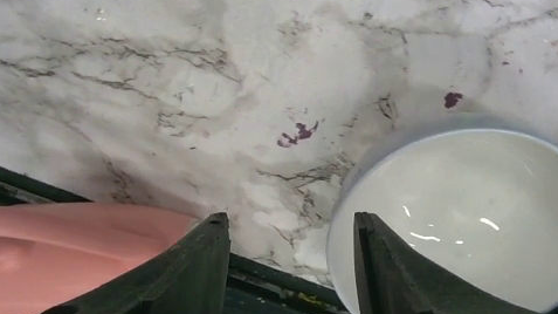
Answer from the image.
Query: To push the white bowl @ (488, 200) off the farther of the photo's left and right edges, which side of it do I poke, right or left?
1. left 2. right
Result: 2
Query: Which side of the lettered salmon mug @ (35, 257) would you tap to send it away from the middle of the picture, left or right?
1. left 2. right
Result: 2
